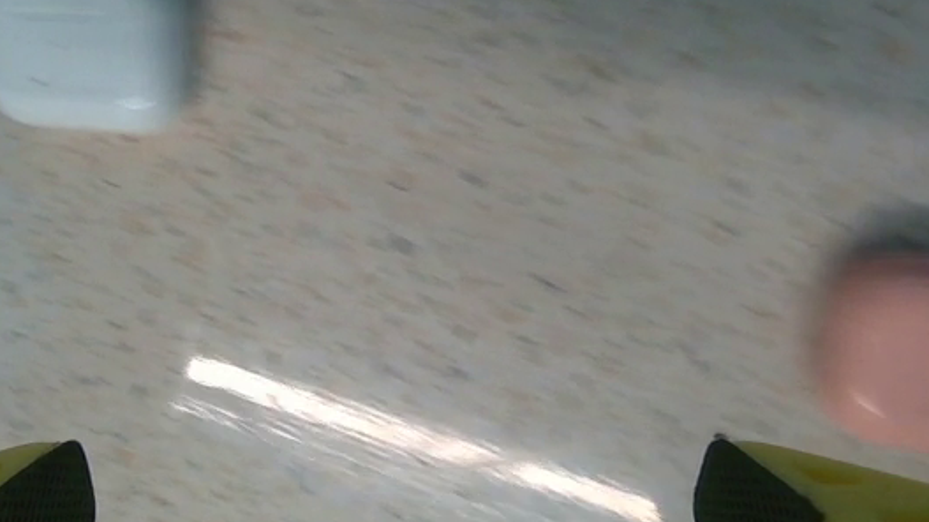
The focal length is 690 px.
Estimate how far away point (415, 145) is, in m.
0.182
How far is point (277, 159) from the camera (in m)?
0.191
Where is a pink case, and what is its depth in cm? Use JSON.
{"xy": [882, 344], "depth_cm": 14.7}
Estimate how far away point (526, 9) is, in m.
0.170
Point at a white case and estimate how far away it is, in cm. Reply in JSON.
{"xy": [85, 46], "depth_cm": 17.8}
